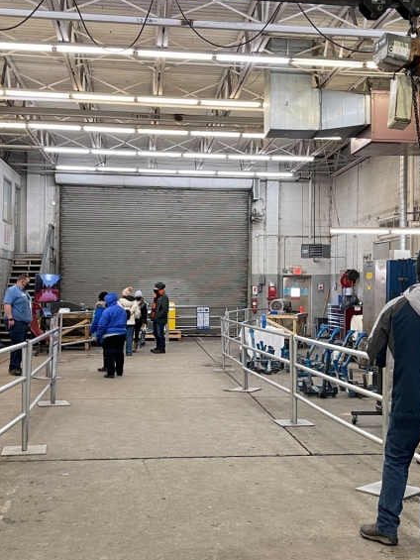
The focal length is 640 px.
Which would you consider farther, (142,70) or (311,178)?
(311,178)

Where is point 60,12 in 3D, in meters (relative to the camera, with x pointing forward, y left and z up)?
(8.99, 2.05, 3.68)

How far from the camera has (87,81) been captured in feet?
45.4

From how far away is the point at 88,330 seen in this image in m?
16.8

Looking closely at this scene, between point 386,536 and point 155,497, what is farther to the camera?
point 155,497

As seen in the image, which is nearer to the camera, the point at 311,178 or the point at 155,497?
the point at 155,497

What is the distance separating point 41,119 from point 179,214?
22.9 feet

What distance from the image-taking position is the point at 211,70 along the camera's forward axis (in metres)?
13.6

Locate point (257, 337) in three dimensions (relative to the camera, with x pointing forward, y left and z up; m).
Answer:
(13.03, -0.97, -1.17)

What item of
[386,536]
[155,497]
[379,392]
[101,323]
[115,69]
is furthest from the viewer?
[115,69]

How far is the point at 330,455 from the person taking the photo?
601 cm

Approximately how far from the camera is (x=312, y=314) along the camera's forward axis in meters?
21.3

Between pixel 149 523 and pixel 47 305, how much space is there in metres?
15.3

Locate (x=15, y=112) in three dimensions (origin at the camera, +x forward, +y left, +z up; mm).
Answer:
(13906, 4130, 3560)

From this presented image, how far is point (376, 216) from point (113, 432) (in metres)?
12.2

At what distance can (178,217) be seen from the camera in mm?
21314

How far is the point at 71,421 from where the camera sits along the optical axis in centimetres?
752

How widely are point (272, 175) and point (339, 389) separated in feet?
32.7

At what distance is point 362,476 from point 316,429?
70.9 inches

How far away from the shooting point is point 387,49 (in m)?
5.37

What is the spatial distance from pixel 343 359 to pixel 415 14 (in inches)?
230

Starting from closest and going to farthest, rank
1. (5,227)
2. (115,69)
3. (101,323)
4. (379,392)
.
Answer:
1. (379,392)
2. (101,323)
3. (115,69)
4. (5,227)

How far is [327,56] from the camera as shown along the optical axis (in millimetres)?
11263
